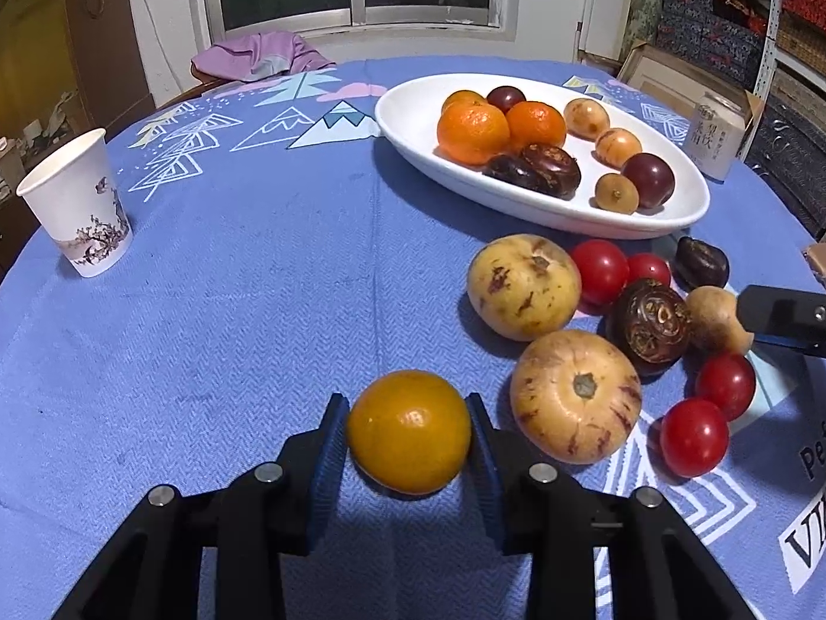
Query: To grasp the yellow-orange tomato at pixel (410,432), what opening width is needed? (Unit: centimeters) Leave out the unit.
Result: 3.6
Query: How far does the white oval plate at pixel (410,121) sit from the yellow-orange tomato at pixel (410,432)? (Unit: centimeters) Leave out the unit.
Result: 23.6
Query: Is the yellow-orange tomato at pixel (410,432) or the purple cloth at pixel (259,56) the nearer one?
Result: yellow-orange tomato
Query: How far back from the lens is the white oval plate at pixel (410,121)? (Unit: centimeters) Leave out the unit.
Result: 24.8
